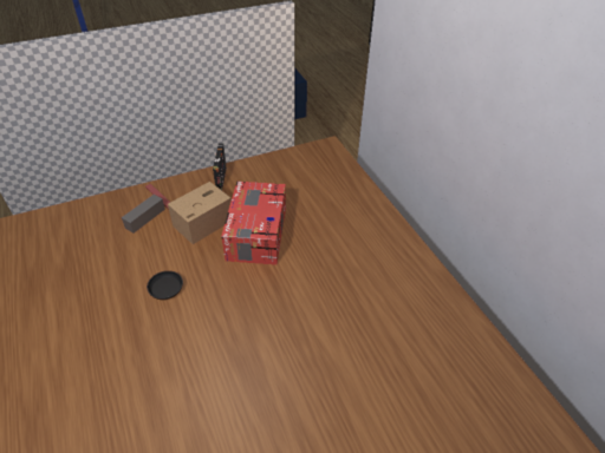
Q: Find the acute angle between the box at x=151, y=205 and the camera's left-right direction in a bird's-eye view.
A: ~56 degrees.
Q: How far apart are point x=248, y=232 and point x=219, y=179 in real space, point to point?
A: ~9 inches.
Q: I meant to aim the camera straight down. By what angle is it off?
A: ~45 degrees.
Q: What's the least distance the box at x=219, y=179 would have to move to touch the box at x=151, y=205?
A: ~5 inches.
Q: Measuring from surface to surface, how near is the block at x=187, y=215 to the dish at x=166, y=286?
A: ~4 inches.
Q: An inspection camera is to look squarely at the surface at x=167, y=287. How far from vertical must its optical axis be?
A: ~1 degree.
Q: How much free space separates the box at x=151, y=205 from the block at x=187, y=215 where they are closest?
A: ~2 inches.
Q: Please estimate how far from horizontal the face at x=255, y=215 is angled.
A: ~0 degrees.
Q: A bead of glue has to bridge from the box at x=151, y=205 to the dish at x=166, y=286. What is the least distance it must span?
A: ~6 inches.
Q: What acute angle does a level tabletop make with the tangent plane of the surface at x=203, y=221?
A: ~89 degrees.
